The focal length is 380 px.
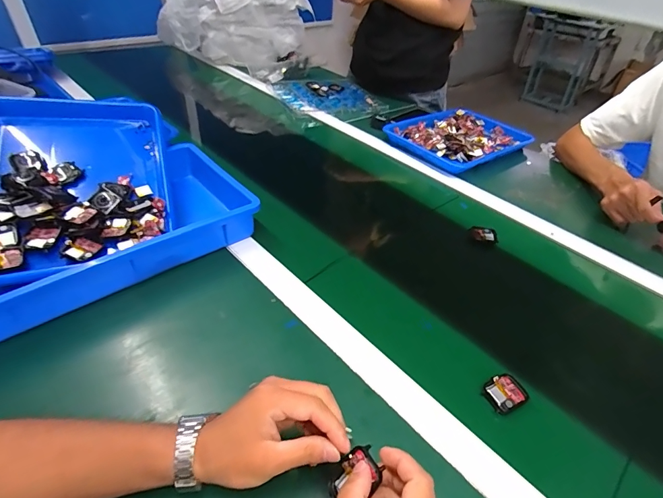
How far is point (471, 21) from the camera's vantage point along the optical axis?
2036 millimetres

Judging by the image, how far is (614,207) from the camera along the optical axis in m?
0.640

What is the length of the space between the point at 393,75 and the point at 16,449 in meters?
1.130

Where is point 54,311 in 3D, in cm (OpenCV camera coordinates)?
(-31.5, 7.2, 47.3)

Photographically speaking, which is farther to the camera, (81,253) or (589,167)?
(589,167)

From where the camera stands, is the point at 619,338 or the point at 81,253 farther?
the point at 619,338

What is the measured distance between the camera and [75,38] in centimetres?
179.8

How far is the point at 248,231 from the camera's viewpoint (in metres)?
0.589

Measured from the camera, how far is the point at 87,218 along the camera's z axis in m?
0.542

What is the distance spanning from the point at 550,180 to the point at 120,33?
1.821m

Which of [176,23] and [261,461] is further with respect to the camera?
[176,23]

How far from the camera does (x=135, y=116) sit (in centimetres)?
67.1

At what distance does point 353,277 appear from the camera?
1.804 ft

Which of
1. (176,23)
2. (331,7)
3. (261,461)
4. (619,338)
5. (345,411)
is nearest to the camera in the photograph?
(261,461)

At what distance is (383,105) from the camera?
3.446 ft

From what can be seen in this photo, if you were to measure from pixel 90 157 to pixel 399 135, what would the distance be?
0.602 m

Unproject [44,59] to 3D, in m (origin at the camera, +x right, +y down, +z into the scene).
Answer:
(-0.737, -0.493, 1.067)

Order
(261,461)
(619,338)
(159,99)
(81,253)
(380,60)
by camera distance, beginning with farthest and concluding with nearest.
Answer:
(159,99), (380,60), (619,338), (81,253), (261,461)

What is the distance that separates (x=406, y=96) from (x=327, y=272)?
77.3cm

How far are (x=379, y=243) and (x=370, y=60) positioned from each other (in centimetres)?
63.7

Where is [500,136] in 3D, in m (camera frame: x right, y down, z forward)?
(0.423, -0.279, 0.915)

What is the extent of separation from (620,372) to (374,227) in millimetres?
902

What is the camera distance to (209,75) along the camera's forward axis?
4.177 ft
